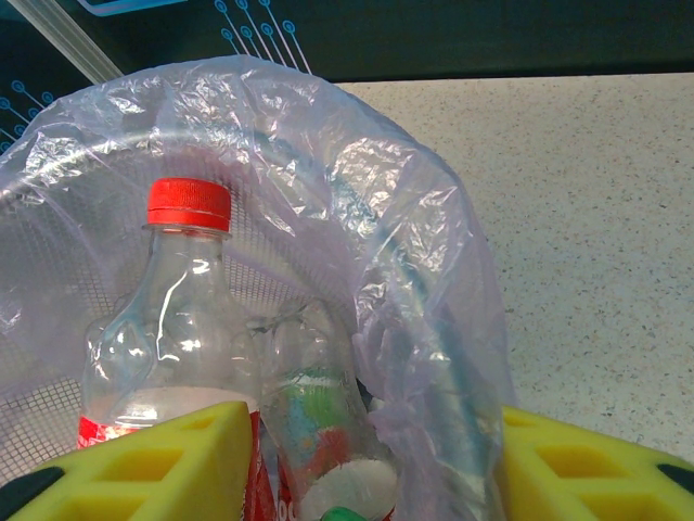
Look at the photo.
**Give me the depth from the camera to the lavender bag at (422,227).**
The depth is 3.3 in.

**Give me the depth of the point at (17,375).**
The depth is 8.1 in.

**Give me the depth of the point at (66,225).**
The depth is 7.2 in.

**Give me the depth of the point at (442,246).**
The depth is 3.2 in.

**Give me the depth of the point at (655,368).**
The depth is 11.9 in.

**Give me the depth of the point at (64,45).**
The depth is 27.9 in.

